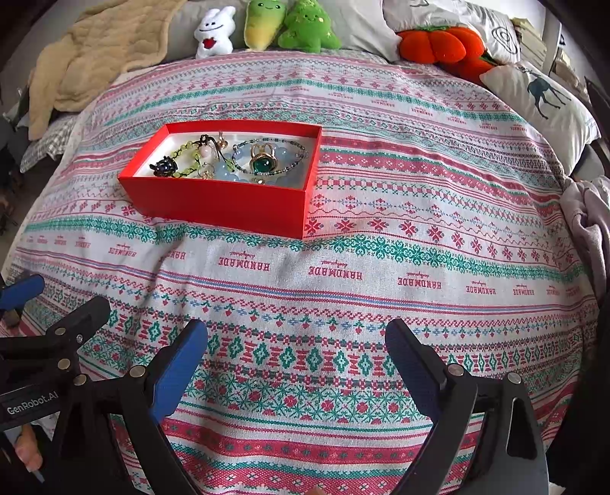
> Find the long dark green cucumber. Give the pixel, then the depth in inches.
I'd need a view that shows the long dark green cucumber, and this one doesn't.
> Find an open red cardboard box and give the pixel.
x=213, y=198
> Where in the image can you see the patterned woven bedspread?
x=381, y=266
